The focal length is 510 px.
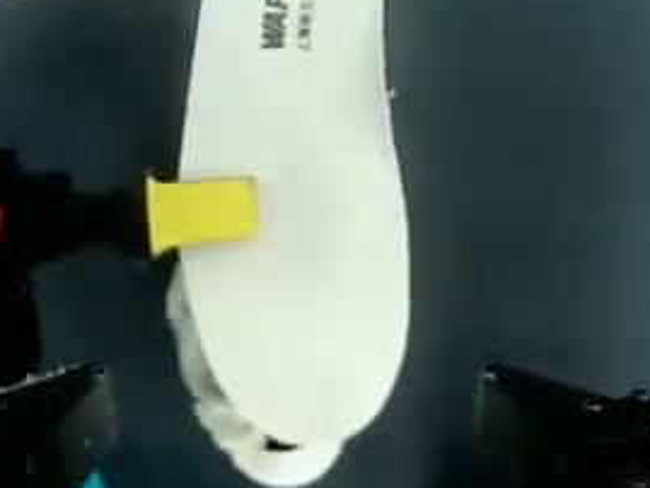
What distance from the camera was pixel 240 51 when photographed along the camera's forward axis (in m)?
0.172

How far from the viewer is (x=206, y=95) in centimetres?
17.4

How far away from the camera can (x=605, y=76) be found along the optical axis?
11.83 inches

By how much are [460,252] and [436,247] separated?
0.017 m

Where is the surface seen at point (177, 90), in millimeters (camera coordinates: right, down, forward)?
(-106, -110, 345)

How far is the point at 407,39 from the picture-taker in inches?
12.50

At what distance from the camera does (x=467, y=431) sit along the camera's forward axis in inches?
13.97

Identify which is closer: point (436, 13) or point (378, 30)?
point (378, 30)

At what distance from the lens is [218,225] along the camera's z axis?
0.559 ft

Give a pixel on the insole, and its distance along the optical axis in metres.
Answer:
(291, 112), 0.175 metres

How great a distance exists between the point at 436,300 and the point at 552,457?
10.66 inches

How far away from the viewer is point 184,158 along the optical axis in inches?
6.95

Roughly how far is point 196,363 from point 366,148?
0.473ft

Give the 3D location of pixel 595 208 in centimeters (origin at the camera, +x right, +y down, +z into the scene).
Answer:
(18.6, -2.0, 31.6)

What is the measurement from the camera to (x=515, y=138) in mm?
318

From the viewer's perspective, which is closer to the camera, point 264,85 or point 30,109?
point 264,85

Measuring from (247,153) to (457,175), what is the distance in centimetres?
19.0
